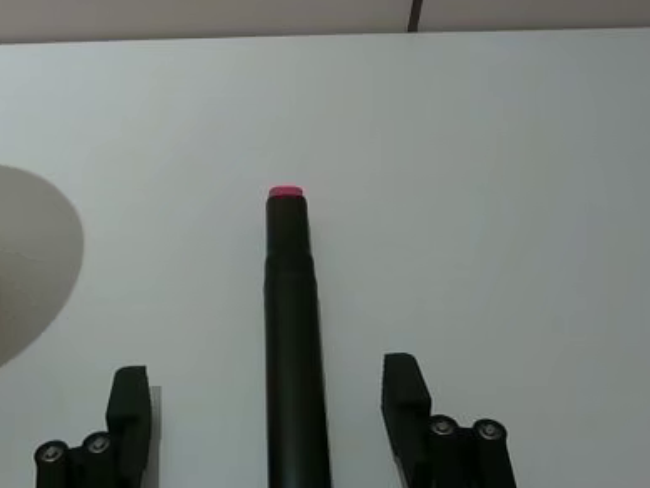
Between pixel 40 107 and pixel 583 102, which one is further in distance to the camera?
pixel 583 102

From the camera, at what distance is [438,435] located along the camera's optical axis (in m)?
0.154

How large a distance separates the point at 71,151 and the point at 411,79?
0.141m

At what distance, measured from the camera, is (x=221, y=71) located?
0.890 ft

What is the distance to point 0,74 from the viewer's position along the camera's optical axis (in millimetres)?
264

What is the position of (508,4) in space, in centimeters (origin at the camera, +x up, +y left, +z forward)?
(10.6, -8.1, 29.3)

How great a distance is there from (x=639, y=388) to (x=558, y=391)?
0.023 m

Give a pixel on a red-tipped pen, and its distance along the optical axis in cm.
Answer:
(289,283), 19.2 cm

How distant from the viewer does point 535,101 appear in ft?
0.893

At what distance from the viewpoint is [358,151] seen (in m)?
0.248

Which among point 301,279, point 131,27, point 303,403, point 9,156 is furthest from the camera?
point 131,27

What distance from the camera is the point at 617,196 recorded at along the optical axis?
246 millimetres

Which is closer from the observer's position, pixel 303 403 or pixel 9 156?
pixel 303 403

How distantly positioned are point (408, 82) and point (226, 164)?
0.286 ft

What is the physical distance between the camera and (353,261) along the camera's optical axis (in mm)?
219

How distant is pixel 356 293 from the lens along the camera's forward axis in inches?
8.36

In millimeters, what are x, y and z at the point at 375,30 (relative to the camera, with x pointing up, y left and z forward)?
(96, -22, 296)

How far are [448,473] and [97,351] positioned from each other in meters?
0.104
